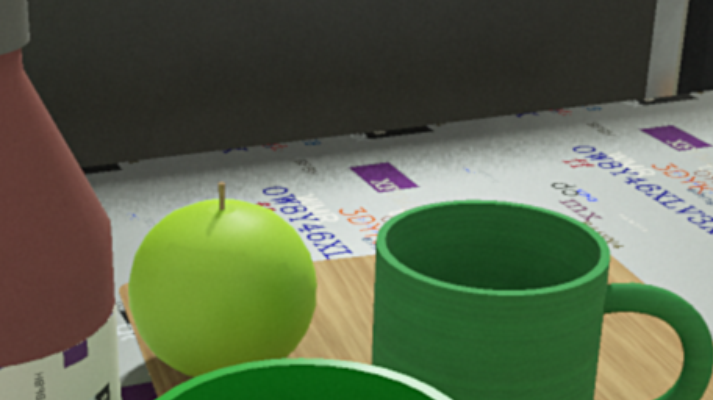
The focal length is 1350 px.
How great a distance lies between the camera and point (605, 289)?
434mm

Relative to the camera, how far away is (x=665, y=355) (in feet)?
1.764

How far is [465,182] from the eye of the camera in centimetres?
70.8

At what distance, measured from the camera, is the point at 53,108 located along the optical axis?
2.667 ft

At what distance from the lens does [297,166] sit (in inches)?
28.46

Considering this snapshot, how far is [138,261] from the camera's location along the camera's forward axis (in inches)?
19.36

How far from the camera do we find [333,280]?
59.3 cm

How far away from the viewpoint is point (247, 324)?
1.560 ft

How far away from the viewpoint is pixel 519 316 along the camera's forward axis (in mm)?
409
